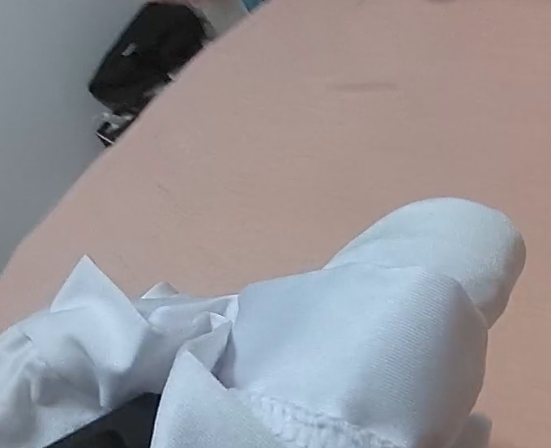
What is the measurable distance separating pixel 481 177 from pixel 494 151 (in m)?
0.035

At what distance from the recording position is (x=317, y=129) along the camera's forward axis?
1.773 ft

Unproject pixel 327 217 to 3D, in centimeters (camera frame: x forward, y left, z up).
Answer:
(42.4, -4.4, 0.6)

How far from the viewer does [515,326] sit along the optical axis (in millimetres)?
269

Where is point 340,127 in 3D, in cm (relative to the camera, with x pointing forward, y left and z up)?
(52.0, -6.8, 10.3)

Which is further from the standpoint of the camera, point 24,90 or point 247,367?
point 24,90

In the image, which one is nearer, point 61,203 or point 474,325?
point 474,325

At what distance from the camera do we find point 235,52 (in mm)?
886

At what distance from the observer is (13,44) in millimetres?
1684

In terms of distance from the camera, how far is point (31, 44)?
1.734 m

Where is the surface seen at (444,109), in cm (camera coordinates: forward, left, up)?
(46.4, -16.2, 11.6)

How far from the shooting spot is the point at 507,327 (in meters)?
0.271

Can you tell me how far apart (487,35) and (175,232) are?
432 mm

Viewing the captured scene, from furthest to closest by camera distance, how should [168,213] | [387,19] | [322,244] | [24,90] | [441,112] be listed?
1. [24,90]
2. [387,19]
3. [168,213]
4. [441,112]
5. [322,244]

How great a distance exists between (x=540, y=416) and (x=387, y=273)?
18.9 cm

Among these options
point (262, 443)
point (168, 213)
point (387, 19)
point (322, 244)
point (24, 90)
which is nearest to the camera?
point (262, 443)

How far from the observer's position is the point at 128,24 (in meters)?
1.999

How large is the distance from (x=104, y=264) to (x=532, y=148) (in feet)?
1.484

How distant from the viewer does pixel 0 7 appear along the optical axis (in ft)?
5.332

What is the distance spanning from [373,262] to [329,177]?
14.21 inches

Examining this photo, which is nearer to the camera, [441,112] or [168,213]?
[441,112]

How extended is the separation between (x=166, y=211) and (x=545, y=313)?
41.7 centimetres

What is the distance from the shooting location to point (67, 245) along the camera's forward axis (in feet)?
2.091
